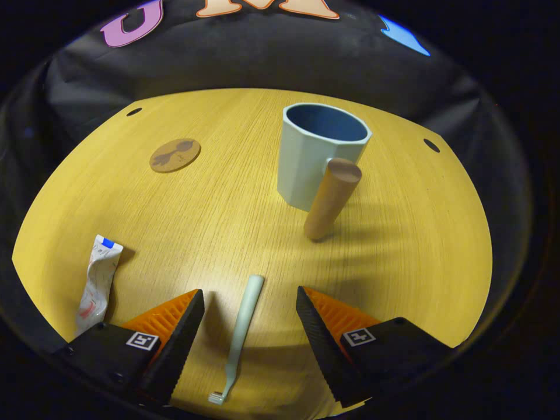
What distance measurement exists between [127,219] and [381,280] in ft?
1.01

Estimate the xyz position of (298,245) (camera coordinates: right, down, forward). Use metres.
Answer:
(0.019, 0.040, 0.181)

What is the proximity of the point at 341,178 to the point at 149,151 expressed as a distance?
310 mm

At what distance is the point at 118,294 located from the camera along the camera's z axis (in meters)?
0.12

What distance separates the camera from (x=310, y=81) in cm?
40.3

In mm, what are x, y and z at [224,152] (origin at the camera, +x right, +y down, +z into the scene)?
(-78, -96, 252)

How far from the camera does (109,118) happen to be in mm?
370

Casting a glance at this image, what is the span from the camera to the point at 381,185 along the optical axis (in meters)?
0.24

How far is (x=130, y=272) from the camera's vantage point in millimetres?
142

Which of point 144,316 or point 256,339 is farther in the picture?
point 256,339

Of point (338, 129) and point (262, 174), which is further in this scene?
point (262, 174)

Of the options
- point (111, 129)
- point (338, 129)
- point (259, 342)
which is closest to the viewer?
point (259, 342)

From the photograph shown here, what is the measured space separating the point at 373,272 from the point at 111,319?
0.962 ft

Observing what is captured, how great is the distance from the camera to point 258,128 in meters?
0.29

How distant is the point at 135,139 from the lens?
0.901ft

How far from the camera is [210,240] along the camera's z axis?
0.577 ft

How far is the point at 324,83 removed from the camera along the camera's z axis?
1.315 feet

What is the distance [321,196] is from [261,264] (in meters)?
0.09

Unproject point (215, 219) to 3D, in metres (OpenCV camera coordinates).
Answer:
(-0.068, 0.012, 0.189)

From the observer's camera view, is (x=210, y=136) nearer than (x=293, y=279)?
No

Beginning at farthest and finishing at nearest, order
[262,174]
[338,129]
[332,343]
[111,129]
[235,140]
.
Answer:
[111,129] > [235,140] > [262,174] > [338,129] > [332,343]

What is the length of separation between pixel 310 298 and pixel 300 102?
0.45 metres

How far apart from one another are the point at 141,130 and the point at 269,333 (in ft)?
1.55
